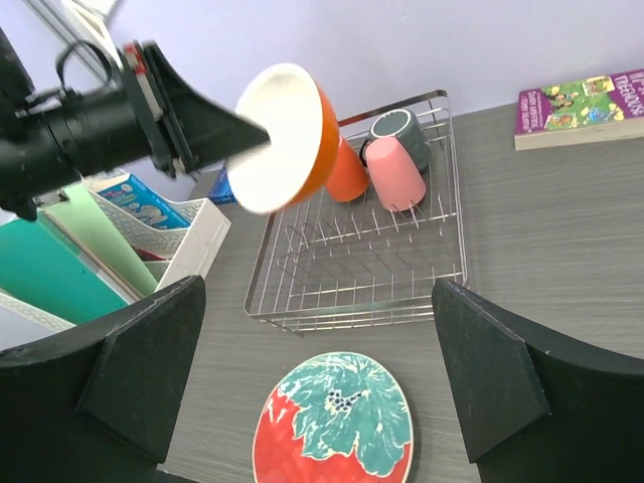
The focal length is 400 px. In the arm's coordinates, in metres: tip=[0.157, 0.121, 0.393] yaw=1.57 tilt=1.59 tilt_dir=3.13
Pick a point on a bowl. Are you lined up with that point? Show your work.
Bowl: at (276, 175)
Going straight down, the gripper lands at: (483, 477)
Error right in the picture ≈ -0.069 m
Error up in the picture ≈ 0.168 m
Picture right, in the arm's axes = (cos(yaw), sin(yaw)) = (cos(1.57), sin(1.57)) = (0.001, 1.000)
Picture up, in the arm's axes = (-sin(yaw), cos(yaw)) = (-1.000, 0.001)
Move = error right × picture right + error up × picture up = -0.069 × (0.001, 1.000) + 0.168 × (-1.000, 0.001) = (-0.168, -0.069) m
Target = tip + move = (0.157, 0.121) + (-0.168, -0.069) = (-0.011, 0.052) m
Length of the move = √((-0.168)² + (-0.069)²) = 0.182 m
Lined up (within 0.02 m)? 0.182 ≥ 0.02, so no
